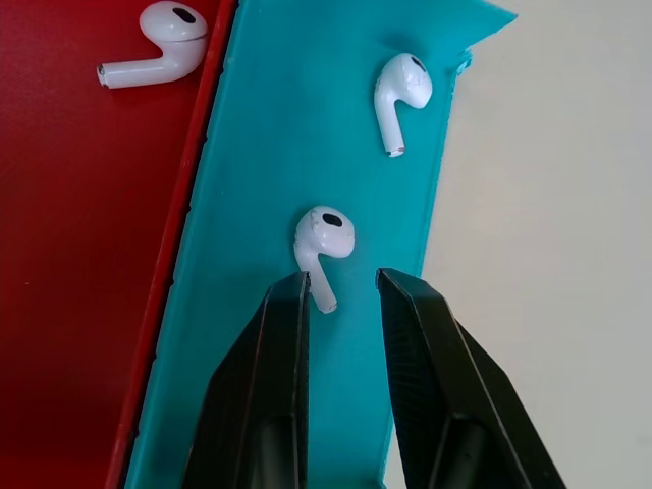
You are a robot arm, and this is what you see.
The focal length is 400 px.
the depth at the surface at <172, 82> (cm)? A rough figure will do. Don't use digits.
twelve centimetres
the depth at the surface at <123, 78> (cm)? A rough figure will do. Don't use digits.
twelve centimetres
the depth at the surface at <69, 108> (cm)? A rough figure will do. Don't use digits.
twelve centimetres
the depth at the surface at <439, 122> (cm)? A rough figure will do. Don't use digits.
fifteen centimetres
